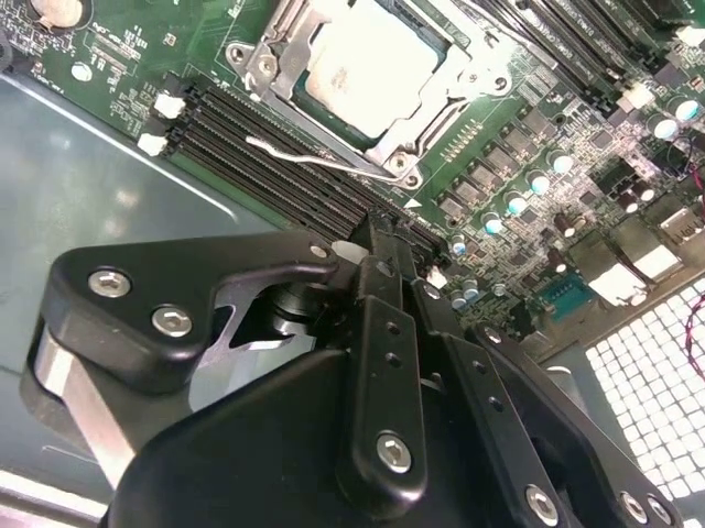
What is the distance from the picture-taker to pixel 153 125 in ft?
0.60

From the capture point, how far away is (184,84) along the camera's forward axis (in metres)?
0.17

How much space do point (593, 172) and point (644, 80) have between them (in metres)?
0.05

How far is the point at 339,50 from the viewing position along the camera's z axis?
0.553 feet

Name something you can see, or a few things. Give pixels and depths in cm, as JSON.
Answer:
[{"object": "cpu cover", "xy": [446, 94], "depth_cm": 18.0}]

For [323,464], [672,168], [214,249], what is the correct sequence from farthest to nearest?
[672,168] → [214,249] → [323,464]

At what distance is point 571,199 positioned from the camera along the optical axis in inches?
8.23

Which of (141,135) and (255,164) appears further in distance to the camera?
(255,164)

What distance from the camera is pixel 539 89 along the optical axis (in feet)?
0.59

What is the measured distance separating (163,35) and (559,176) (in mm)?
183

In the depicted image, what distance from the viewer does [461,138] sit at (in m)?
0.19

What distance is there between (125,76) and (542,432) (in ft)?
0.67

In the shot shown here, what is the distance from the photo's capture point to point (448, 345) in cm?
9.8

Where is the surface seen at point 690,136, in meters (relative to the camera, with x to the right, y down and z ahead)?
(0.148, -0.055, 0.188)

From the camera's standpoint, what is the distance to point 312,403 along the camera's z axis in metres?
0.07

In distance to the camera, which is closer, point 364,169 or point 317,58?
point 317,58

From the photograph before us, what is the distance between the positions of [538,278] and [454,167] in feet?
0.27

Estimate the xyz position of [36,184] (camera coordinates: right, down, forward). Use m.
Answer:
(-0.155, -0.039, 0.214)
